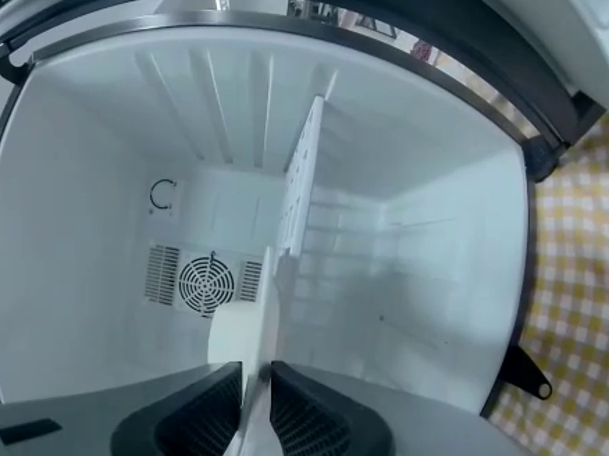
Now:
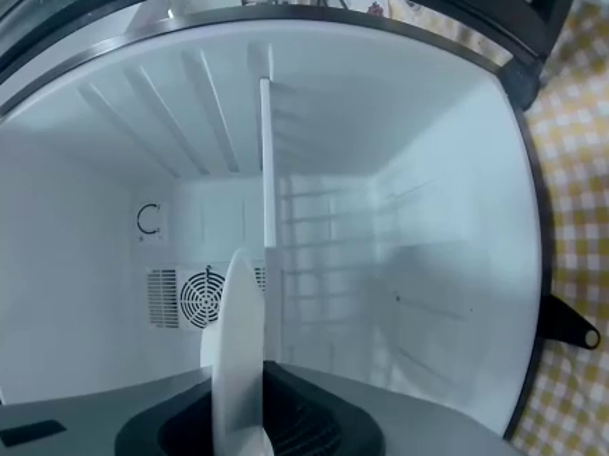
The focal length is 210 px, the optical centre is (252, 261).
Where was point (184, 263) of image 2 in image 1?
[189, 244]
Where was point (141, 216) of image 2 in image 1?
[155, 189]
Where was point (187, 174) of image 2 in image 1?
[211, 159]
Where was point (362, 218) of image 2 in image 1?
[365, 238]
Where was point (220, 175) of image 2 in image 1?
[243, 168]
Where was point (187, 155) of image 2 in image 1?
[218, 142]
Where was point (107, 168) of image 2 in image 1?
[134, 136]
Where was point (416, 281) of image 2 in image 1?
[402, 306]
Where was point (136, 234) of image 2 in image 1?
[147, 206]
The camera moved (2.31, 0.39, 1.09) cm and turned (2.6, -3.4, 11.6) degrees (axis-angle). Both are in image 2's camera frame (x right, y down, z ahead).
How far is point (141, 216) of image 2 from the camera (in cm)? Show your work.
In image 1: (155, 189)
Lens distortion: too large to triangulate
Depth by eye ~ 29.8 cm
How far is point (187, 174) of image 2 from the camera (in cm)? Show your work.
In image 1: (211, 159)
Lens distortion: too large to triangulate
Depth by eye ~ 26.4 cm
